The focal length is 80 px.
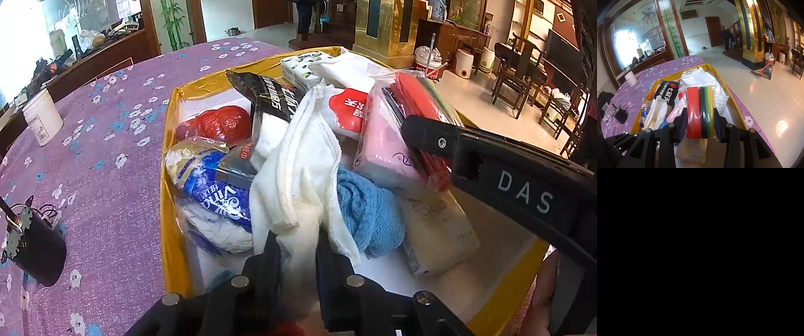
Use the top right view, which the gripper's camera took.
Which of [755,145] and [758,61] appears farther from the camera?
[758,61]

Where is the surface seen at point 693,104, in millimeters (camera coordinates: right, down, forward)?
(-8, 23, 118)

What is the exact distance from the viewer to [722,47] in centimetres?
390.9

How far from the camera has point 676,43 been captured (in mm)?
1129

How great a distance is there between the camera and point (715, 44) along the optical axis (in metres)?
4.244

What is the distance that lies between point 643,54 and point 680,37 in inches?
28.46

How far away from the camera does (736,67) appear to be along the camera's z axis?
72.94 inches

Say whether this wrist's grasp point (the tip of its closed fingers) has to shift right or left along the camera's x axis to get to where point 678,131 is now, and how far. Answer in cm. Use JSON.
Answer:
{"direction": "left", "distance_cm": 2.2}

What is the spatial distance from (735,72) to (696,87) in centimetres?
180.9

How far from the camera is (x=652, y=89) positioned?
0.856 ft

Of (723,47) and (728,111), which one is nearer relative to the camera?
(728,111)

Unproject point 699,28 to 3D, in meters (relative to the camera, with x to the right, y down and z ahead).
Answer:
(0.038, -3.440, 3.507)

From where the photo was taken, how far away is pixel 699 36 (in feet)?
12.415

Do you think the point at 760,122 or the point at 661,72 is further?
the point at 760,122

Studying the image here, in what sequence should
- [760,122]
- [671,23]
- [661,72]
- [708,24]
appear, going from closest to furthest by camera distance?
[661,72]
[760,122]
[671,23]
[708,24]

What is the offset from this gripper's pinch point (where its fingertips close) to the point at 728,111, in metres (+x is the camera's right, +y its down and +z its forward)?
(0.059, 0.008, 0.023)

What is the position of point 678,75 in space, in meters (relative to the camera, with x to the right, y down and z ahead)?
(-0.081, -0.053, 0.294)

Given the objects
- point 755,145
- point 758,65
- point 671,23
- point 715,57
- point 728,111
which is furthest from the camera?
point 715,57

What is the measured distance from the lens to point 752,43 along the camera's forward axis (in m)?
1.268

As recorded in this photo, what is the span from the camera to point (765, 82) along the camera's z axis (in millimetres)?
1206

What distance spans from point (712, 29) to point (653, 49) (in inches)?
164.53

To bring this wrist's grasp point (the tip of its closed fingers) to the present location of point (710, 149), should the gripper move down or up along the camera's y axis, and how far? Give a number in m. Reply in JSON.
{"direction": "down", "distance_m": 0.065}

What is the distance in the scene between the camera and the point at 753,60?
1.469 metres

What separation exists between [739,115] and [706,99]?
57 mm

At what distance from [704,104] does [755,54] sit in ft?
6.454

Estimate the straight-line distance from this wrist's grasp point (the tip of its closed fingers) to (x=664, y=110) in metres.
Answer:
0.071

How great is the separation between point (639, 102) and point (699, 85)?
29.6 centimetres
